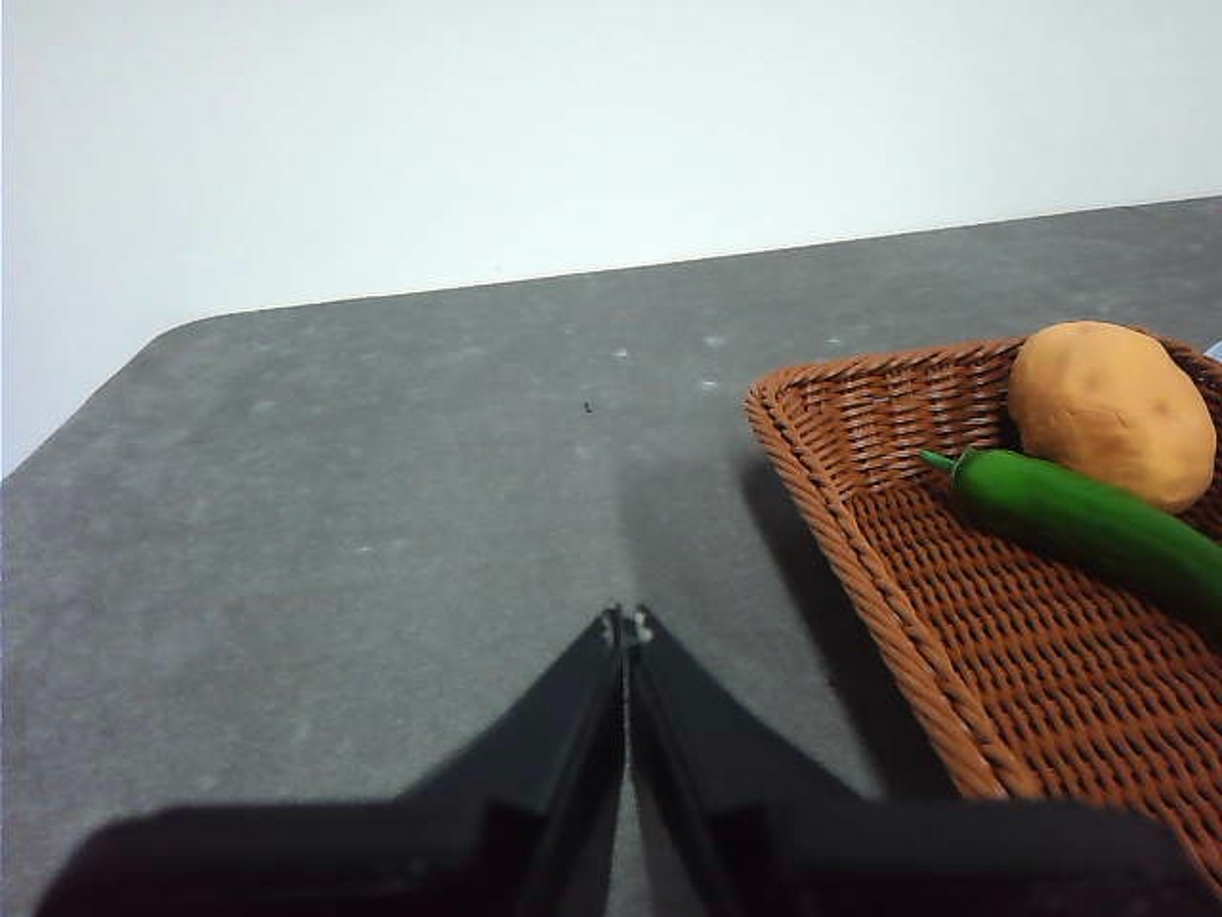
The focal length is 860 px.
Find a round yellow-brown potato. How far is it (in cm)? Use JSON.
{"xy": [1104, 405], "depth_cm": 33.2}
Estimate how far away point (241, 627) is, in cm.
36.5
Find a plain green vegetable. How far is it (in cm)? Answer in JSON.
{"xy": [1033, 501], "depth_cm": 33.2}
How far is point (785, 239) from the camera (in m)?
0.79
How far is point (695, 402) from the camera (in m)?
0.52
